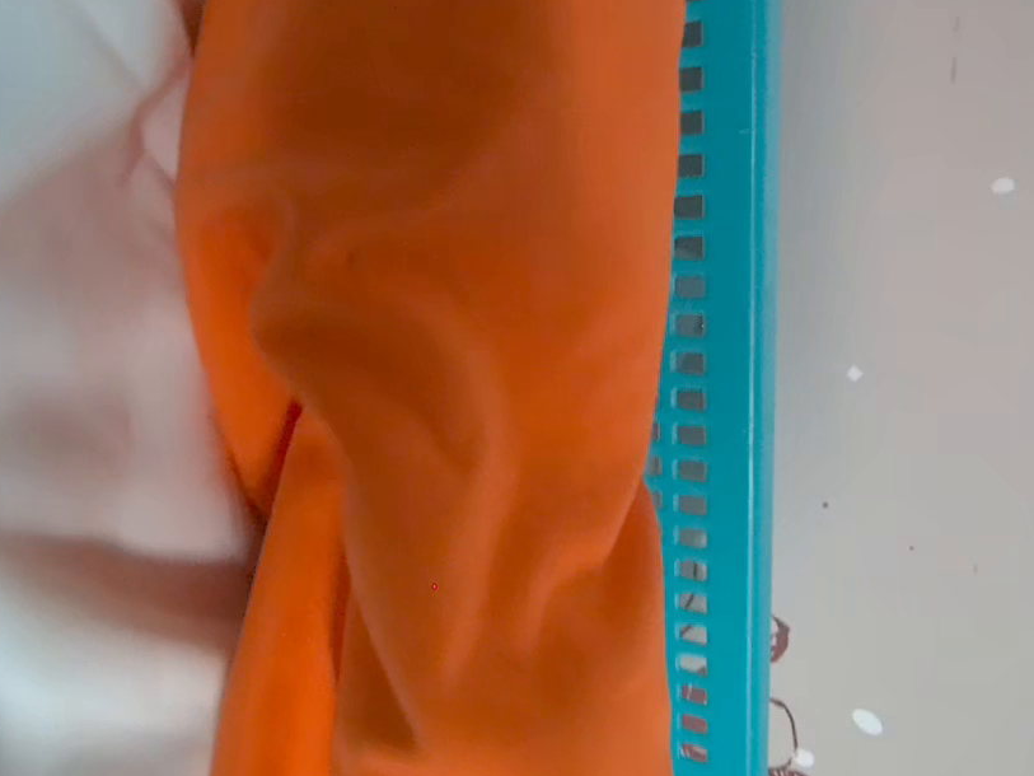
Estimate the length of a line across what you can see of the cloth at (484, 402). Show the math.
Actual size ≈ 8.0 cm
Opposite edges: (216, 405), (654, 401)
Size in pixels = √((654 − 216)² + (405 − 401)²) = 438 px
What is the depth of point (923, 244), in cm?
25.6
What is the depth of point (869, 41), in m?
0.24
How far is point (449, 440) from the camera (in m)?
0.13
